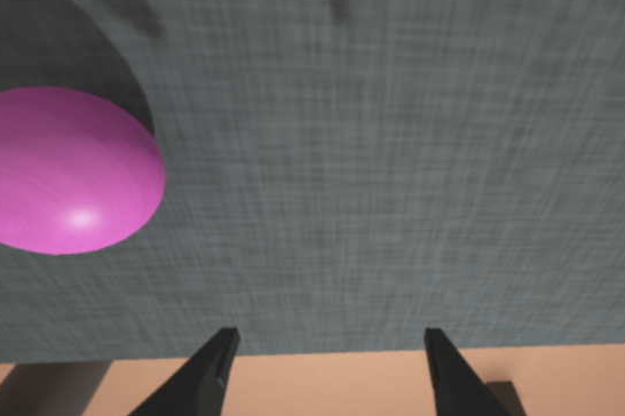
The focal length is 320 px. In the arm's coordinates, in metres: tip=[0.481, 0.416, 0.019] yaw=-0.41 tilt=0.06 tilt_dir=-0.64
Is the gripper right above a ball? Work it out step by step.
Ball: pixel (52, 170)
Where the gripper would land: (333, 191)
Gap right in the image: about -0.088 m
Gap up in the image: about 0.050 m
Image right, in the arm's axes = (cos(yaw), sin(yaw)) = (cos(-0.41), sin(-0.41)) = (0.917, -0.399)
Image up, in the arm's axes = (-sin(yaw), cos(yaw)) = (0.399, 0.917)
Move = gap right * image right + gap up * image up = -0.088 * (0.917, -0.399) + 0.050 * (0.399, 0.917) = (-0.061, 0.081) m
Goal = tip + move = (0.481, 0.416) + (-0.061, 0.081) = (0.420, 0.497) m
Distance to move = sqrt((-0.061)^2 + 0.081^2) = 0.101 m
Lined up (within 0.02 m)? 0.101 >= 0.02, so no
